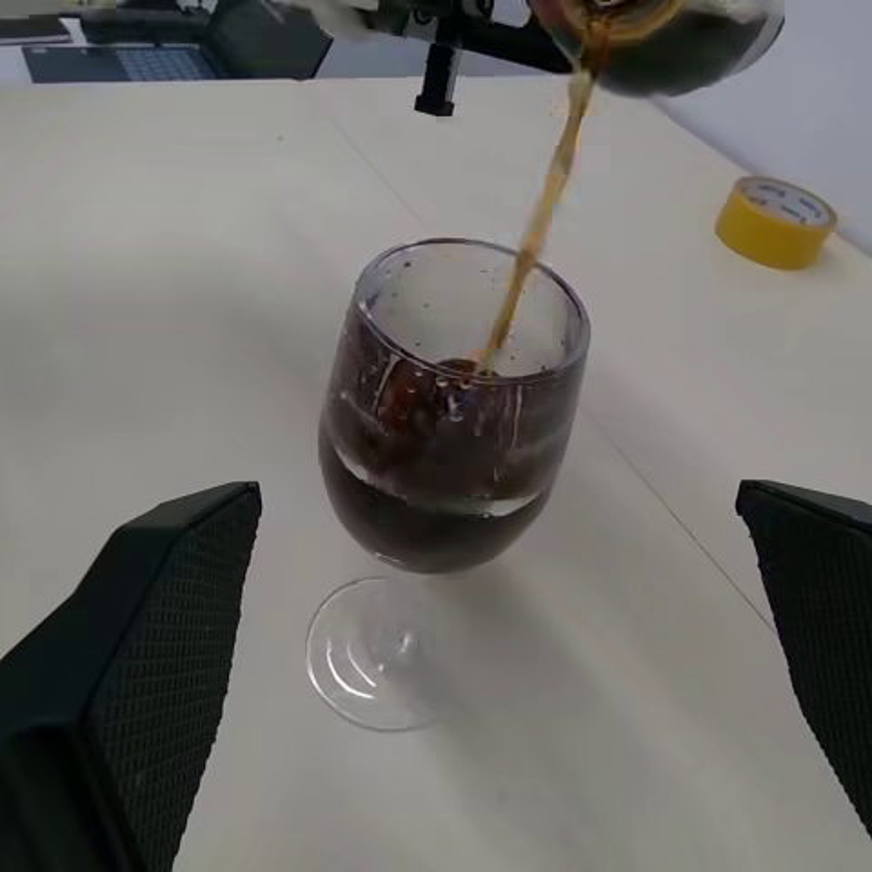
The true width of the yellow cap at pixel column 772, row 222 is 83 mm.
